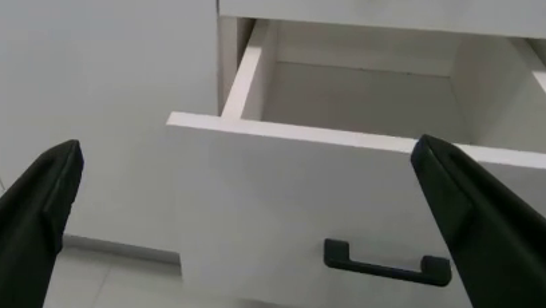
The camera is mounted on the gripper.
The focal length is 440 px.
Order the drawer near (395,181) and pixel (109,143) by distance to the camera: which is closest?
The drawer near (395,181) is the nearer one.
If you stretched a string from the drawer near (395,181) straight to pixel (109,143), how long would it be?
About 43.2 cm, straight-line.
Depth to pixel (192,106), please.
Pixel (192,106) sits about 56.4 cm away.
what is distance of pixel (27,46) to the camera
Close to 53.2 cm.
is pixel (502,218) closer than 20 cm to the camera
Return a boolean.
True
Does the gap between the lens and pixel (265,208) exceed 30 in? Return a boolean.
False
